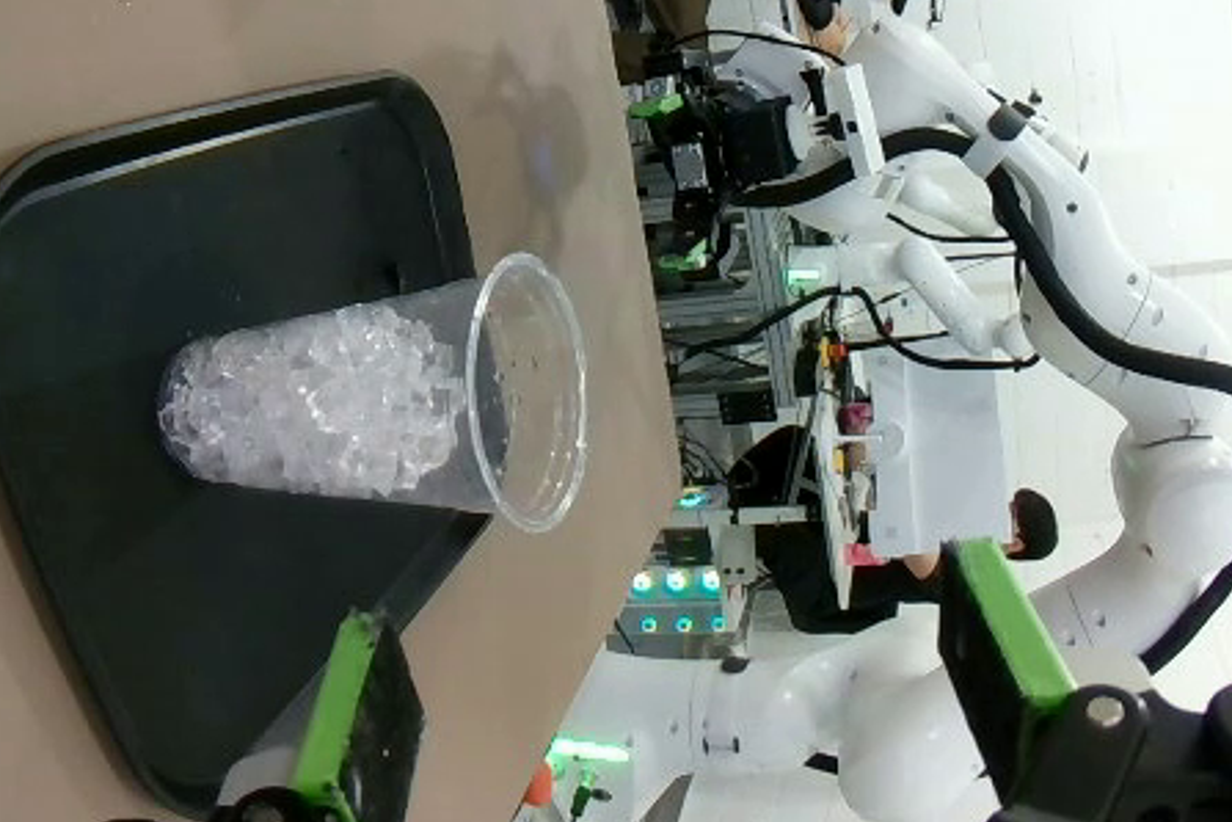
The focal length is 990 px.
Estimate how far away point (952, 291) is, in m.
2.479
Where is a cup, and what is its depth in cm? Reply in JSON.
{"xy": [439, 395], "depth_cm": 29.5}
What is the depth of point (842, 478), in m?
2.848
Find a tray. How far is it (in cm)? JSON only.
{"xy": [133, 238], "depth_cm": 33.8}
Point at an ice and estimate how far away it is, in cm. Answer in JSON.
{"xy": [343, 401], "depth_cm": 30.9}
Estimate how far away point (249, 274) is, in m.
0.407
